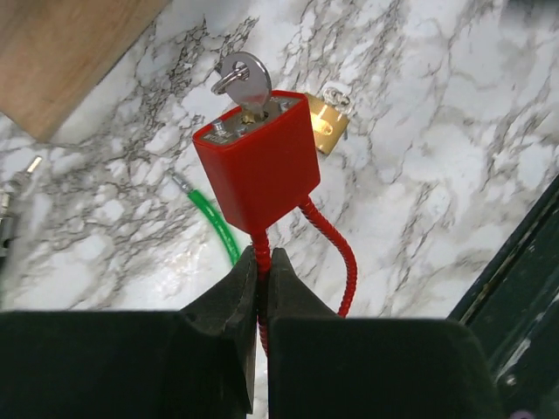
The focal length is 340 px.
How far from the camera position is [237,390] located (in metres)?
0.07

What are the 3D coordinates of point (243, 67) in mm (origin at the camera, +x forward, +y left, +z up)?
(89, 10, 38)

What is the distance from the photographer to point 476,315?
15.37 inches

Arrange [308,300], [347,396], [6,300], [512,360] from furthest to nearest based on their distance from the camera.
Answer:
1. [512,360]
2. [6,300]
3. [308,300]
4. [347,396]

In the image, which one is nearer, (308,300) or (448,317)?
(308,300)

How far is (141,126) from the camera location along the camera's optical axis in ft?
1.18

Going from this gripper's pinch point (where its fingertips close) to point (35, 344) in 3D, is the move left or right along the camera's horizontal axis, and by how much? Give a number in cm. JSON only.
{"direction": "left", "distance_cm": 1.7}

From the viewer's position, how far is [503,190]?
391 millimetres

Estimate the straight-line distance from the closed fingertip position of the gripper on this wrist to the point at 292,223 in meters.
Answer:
0.22

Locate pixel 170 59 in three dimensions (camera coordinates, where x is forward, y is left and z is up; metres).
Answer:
(0.361, 0.118, 0.164)

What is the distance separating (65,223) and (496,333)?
1.613 ft

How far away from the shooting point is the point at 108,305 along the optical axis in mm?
355

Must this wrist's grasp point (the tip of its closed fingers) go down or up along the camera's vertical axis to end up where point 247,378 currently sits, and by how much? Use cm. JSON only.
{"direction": "down", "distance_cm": 1.9}

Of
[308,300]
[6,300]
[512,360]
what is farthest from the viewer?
[512,360]

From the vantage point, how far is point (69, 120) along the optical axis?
1.157 feet

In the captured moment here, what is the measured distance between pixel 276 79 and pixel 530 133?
0.988 ft

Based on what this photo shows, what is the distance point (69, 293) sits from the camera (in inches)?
13.87

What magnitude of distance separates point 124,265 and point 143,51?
0.23m

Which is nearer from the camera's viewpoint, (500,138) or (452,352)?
(452,352)

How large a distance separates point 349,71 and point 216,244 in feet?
0.79

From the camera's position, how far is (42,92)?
0.34 m

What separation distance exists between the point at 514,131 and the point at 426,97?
11.3 centimetres

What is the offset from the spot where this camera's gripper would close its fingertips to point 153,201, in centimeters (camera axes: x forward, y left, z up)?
(21.0, 12.9, 3.2)

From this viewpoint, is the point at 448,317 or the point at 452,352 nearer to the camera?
the point at 452,352

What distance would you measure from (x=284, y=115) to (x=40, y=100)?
14.02 inches

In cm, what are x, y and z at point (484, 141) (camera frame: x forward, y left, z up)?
(38.9, -23.3, 8.2)

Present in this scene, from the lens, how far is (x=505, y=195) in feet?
1.28
